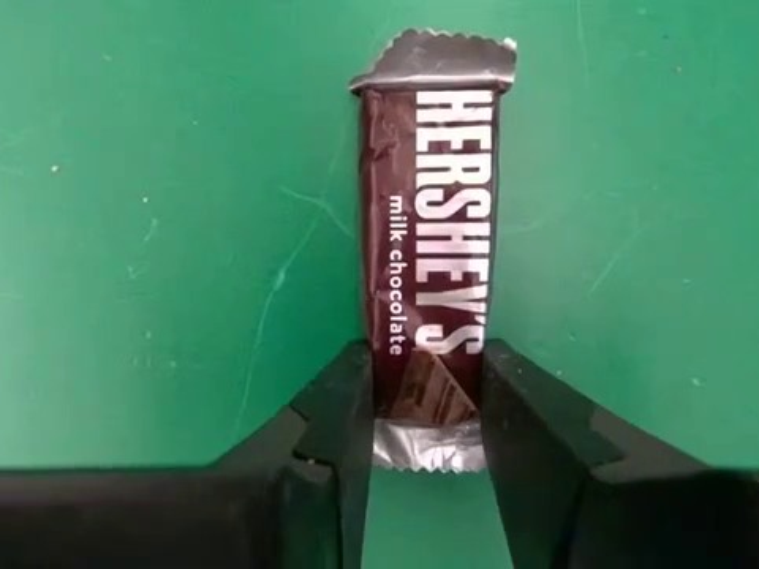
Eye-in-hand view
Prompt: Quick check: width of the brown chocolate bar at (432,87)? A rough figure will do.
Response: 2 centimeters.

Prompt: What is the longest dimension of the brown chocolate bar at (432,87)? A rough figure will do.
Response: 7 centimeters.

